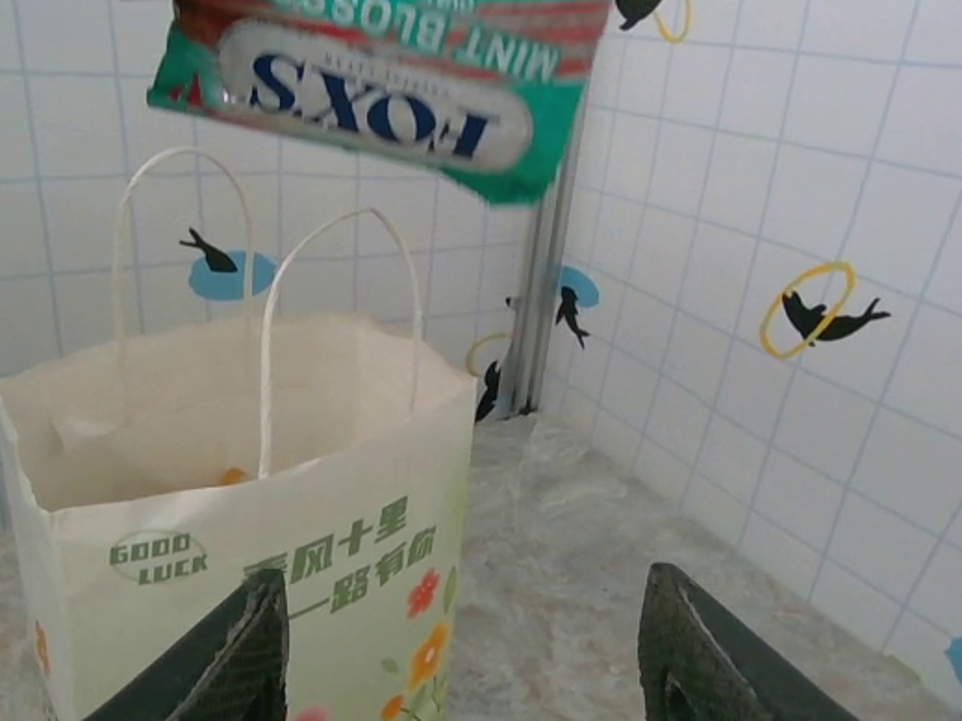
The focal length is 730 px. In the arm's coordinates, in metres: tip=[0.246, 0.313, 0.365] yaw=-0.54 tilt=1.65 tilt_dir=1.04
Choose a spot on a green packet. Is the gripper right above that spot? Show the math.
Green packet: pixel (421, 28)
Where the gripper would land: below the picture
Gap right in the picture ≈ -0.019 m
Gap up in the picture ≈ 0.147 m
Picture right, in the arm's axes = (cos(yaw), sin(yaw)) = (cos(-0.54), sin(-0.54)) = (0.858, -0.514)
Picture up, in the arm's axes = (-sin(yaw), cos(yaw)) = (0.514, 0.858)
Move = gap right · picture right + gap up · picture up = -0.019 · (0.858, -0.514) + 0.147 · (0.514, 0.858) = (0.059, 0.136) m
Target = tip + move = (0.246, 0.313) + (0.059, 0.136) = (0.305, 0.449) m
Length of the move = √(0.059² + 0.136²) = 0.148 m
Lined up (within 0.02 m)? 0.148 ≥ 0.02, so no
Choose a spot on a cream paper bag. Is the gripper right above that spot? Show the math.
Cream paper bag: pixel (343, 417)
Where the gripper would land: below the picture
Gap right in the picture ≈ -0.064 m
Gap up in the picture ≈ 0.335 m
Picture right, in the arm's axes = (cos(yaw), sin(yaw)) = (cos(-0.54), sin(-0.54)) = (0.858, -0.514)
Picture up, in the arm's axes = (-sin(yaw), cos(yaw)) = (0.514, 0.858)
Move = gap right · picture right + gap up · picture up = -0.064 · (0.858, -0.514) + 0.335 · (0.514, 0.858) = (0.117, 0.320) m
Target = tip + move = (0.246, 0.313) + (0.117, 0.320) = (0.363, 0.633) m
Length of the move = √(0.117² + 0.320²) = 0.341 m
Lined up (within 0.02 m)? 0.341 ≥ 0.02, so no
